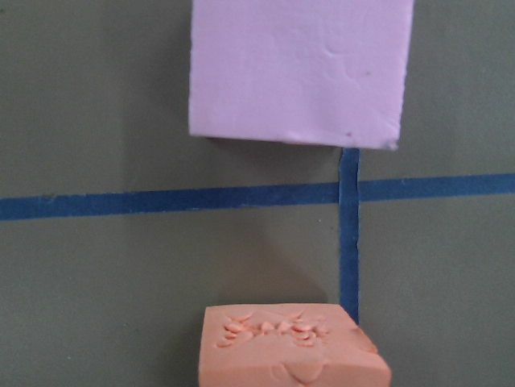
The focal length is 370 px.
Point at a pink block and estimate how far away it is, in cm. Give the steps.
Location: (301, 72)
Endpoints: (191, 66), (404, 74)
Size in the image = √((404 − 191)² + (74 − 66)²) = 213 px
Physical size ≈ 6.2 cm
Depth = focal length × physical size / size in the image = 370 × 6.2 / 213 = 10.8 cm
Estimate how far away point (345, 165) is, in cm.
17.3
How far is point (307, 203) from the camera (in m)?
0.174
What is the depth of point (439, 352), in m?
0.192
